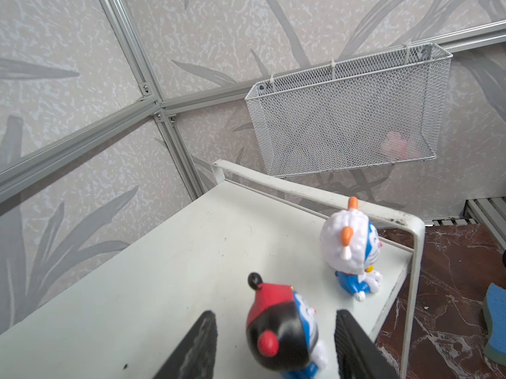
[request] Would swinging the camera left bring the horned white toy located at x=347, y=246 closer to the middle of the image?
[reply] no
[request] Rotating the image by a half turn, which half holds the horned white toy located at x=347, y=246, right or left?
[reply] left
